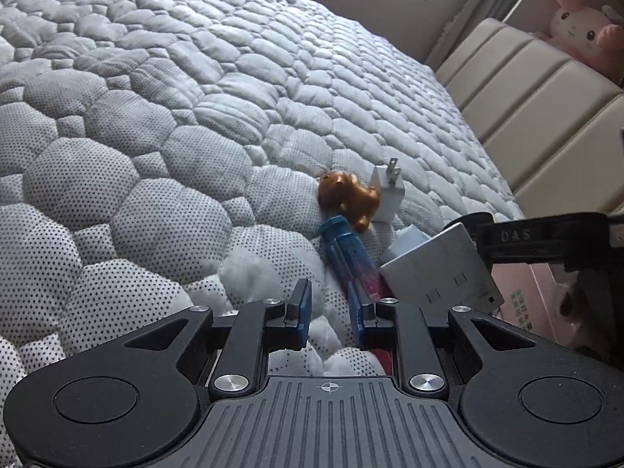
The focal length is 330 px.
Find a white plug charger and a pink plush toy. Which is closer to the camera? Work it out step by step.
White plug charger: at (388, 180), depth ≈ 27.4 cm
Pink plush toy: at (592, 48), depth ≈ 75.0 cm
Depths: 27.4 < 75.0
Closer: white plug charger
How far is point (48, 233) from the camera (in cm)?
12.9
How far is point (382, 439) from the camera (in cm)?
4.6
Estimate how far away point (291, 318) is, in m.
0.103
